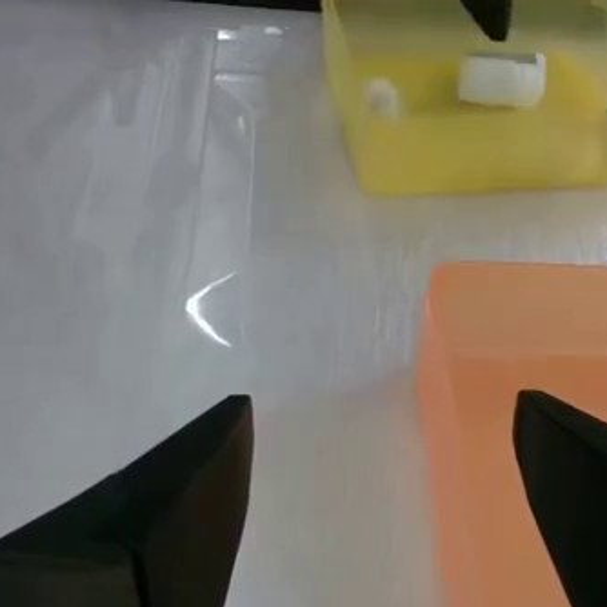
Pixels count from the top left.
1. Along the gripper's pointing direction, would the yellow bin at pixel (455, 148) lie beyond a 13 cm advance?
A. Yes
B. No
A
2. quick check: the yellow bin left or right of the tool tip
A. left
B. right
B
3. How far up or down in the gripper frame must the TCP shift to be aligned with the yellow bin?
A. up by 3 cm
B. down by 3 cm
A
